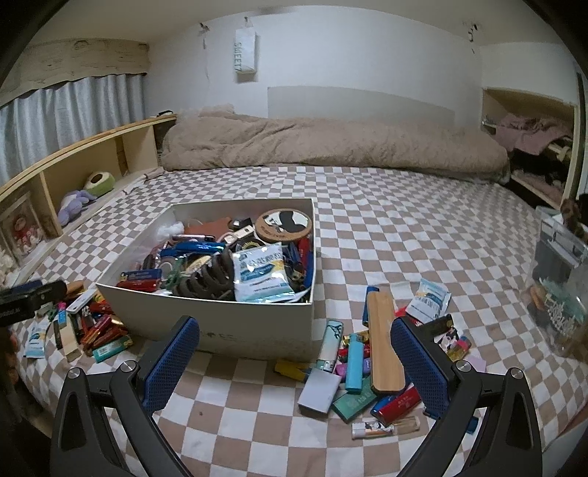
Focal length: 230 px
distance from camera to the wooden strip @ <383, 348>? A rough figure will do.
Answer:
25 cm.
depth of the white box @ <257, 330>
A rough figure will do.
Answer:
I'd estimate 23 cm.
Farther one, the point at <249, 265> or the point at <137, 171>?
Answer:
I think the point at <137, 171>.
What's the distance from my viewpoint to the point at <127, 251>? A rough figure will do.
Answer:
About 30 cm from the camera.
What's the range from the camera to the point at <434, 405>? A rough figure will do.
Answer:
Estimated at 6 cm.
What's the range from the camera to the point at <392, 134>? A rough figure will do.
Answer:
The depth is 87 cm.
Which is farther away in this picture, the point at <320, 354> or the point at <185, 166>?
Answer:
The point at <185, 166> is further away.
